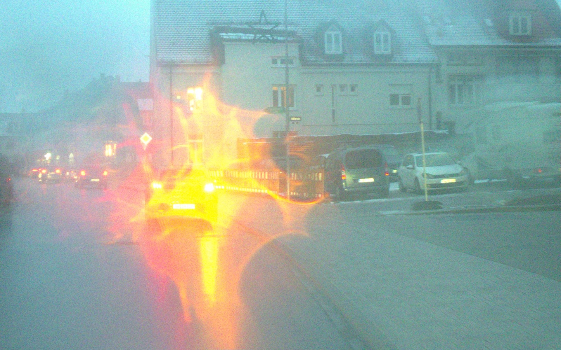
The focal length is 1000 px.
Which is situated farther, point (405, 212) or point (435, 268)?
point (405, 212)

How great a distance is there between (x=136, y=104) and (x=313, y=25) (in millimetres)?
13507

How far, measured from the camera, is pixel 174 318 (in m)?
9.75

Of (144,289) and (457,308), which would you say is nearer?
(457,308)

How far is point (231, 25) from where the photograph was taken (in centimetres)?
5782

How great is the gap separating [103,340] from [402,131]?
49585 mm

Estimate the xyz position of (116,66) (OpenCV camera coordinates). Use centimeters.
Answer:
(-1042, -674, 6442)

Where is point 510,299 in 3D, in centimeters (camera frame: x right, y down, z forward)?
(241, 132, 1041)

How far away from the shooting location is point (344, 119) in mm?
56755

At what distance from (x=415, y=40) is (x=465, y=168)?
84.7 ft

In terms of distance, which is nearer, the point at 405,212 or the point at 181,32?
the point at 405,212

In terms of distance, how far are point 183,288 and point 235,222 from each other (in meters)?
1.96

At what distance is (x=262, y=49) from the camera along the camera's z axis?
55646 millimetres

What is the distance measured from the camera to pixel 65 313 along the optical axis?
10031 millimetres

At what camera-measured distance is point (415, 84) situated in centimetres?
5758

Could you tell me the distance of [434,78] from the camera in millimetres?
57552

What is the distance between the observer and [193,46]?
56.0 metres

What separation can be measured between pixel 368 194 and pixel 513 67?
29.5m

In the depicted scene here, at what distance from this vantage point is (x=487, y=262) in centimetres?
1361

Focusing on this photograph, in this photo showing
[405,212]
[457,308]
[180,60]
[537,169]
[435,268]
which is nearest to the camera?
[457,308]

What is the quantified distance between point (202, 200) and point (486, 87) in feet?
129

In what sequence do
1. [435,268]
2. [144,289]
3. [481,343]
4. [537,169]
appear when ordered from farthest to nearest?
[537,169], [435,268], [144,289], [481,343]

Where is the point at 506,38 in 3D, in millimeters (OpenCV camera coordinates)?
(13632, -7916, 59999)
